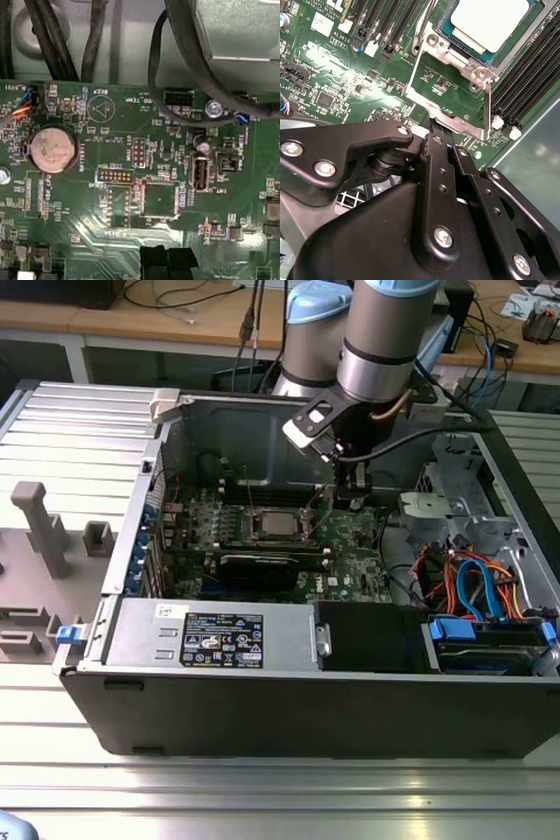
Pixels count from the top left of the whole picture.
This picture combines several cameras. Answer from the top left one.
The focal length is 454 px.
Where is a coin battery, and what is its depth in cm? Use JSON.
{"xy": [50, 147], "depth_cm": 19.9}
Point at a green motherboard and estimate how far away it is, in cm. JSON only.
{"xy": [151, 202], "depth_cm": 20.4}
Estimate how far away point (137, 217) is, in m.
0.204
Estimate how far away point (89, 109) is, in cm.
20.4
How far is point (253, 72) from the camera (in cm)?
21.4
